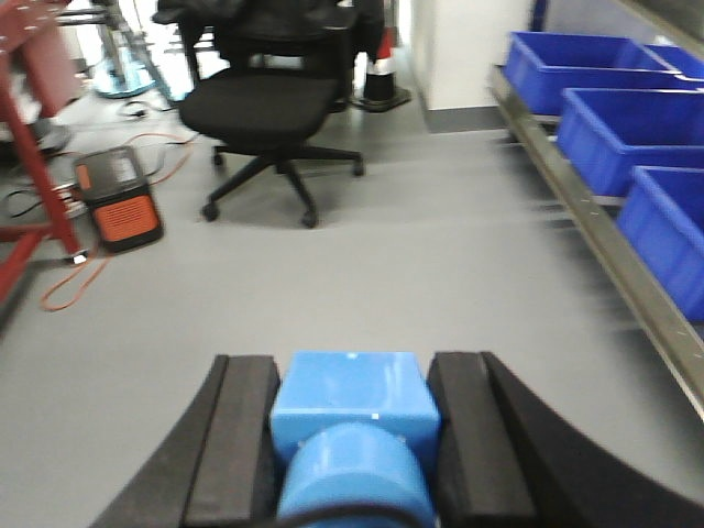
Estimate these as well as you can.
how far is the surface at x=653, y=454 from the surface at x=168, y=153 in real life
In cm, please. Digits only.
206
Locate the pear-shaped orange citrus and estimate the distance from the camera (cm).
not found
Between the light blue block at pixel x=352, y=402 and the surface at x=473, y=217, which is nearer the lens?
light blue block at pixel x=352, y=402
